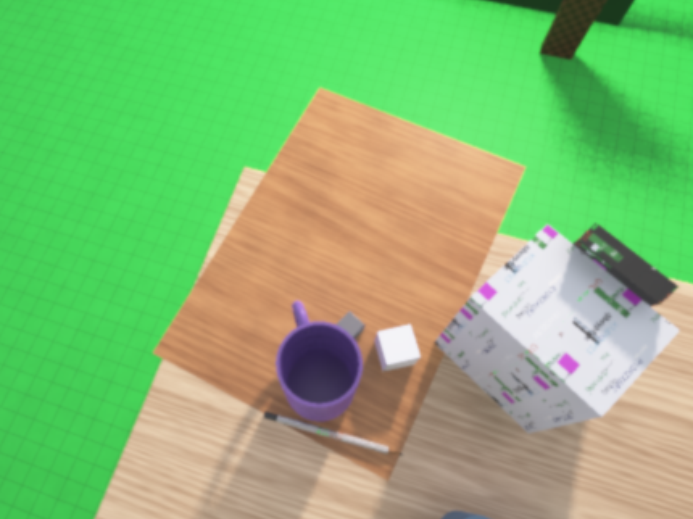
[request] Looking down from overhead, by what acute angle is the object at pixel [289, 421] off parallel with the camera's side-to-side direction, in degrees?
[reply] 14°
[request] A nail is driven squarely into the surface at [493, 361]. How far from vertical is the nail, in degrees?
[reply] 90°
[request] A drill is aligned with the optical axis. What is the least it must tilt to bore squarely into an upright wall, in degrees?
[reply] 66°
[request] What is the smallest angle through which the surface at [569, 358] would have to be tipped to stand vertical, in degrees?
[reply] 90°
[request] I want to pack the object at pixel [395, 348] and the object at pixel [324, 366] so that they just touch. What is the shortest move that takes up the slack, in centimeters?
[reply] 3.1 cm
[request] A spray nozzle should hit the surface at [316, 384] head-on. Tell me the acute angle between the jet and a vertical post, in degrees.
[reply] 0°
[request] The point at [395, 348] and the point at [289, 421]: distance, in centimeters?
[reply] 13.0 cm
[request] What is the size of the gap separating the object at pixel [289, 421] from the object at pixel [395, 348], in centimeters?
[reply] 7.3 cm
